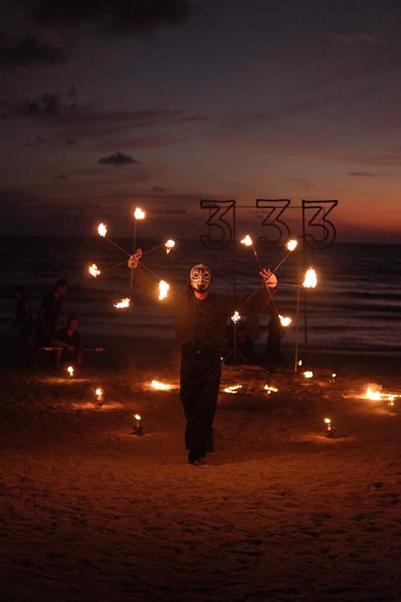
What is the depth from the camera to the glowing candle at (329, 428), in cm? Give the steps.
Edges: (327, 417), (331, 437)
Real size across the view ≈ 25.6 cm
Size in pixels = √((331 - 327)² + (437 - 417)²) = 20 px
Focal length ≈ 810 px
Depth = focal length × real size / size in pixels = 810 × 25.6 / 20 = 1036.8 cm
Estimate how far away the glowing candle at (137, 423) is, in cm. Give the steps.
Edges: (138, 414), (137, 435)
Real size across the view ≈ 27.9 cm
Size in pixels = √((138 - 137)² + (435 - 414)²) = 21 px
Depth = focal length × real size / size in pixels = 810 × 27.9 / 21 = 1076.1 cm
